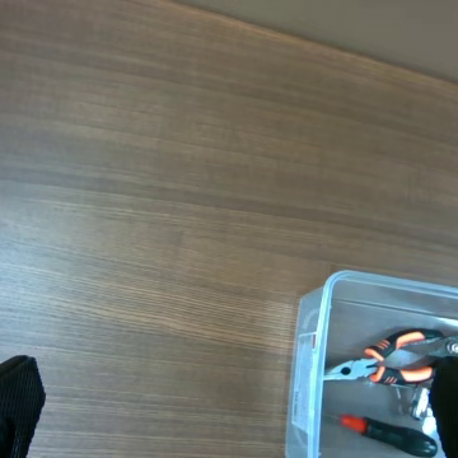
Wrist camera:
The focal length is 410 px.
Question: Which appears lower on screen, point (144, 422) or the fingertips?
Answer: Point (144, 422)

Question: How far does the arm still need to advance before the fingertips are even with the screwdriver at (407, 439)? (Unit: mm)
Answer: 201 millimetres

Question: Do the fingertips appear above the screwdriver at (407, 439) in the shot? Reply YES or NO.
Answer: YES

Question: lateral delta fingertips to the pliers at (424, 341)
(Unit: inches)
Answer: Right by 7.5 inches

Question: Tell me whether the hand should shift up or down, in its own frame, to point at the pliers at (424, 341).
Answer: Down

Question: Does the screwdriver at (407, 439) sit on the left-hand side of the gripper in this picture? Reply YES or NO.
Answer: NO

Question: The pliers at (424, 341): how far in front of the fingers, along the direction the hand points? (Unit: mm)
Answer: 265 millimetres

